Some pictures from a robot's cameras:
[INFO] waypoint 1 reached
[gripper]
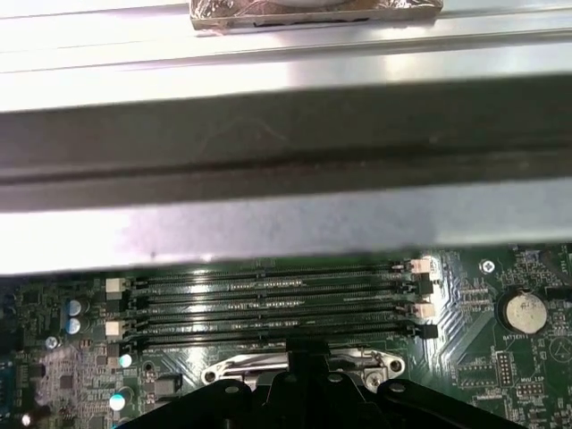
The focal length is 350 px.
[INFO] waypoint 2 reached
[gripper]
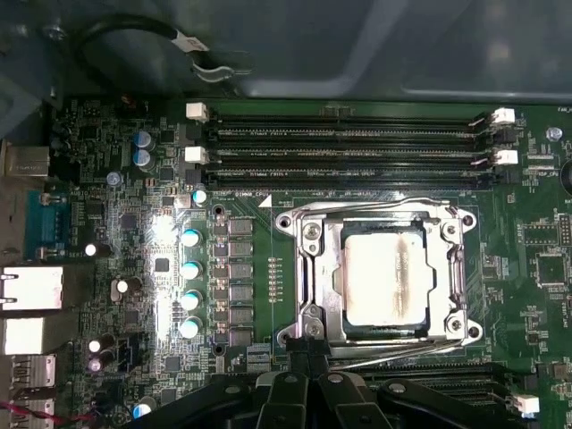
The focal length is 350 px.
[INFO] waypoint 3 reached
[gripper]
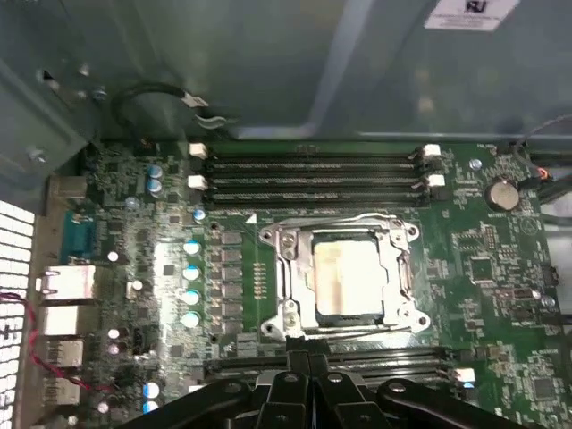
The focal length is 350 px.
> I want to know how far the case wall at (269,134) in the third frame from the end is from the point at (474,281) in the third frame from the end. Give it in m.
approx 0.182 metres
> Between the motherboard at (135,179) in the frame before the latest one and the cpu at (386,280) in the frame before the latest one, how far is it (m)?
That's roughly 0.132 metres.
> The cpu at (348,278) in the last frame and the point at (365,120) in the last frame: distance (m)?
Around 0.098 metres, point to point.
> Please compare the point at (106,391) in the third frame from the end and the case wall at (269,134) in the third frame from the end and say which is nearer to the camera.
The case wall at (269,134) in the third frame from the end, by the look of it.
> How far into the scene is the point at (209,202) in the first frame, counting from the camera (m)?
0.040 metres.
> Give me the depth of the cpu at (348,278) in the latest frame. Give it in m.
0.213 metres, roughly.
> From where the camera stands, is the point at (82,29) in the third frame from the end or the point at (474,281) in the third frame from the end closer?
The point at (474,281) in the third frame from the end is closer.
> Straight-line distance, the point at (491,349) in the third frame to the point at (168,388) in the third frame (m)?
About 0.196 metres.
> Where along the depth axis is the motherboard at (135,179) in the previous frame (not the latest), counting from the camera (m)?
About 0.173 metres.
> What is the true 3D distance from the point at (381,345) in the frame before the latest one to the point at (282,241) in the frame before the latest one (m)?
Approximately 0.070 metres.
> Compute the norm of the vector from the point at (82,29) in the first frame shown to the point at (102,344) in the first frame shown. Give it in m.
Estimated: 0.199 metres.
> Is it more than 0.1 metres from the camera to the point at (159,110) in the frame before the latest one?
yes
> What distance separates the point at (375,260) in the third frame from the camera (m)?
That's 0.218 metres.
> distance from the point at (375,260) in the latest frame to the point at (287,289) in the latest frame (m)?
approx 0.057 metres
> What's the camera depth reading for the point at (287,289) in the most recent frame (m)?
About 0.212 metres from the camera.
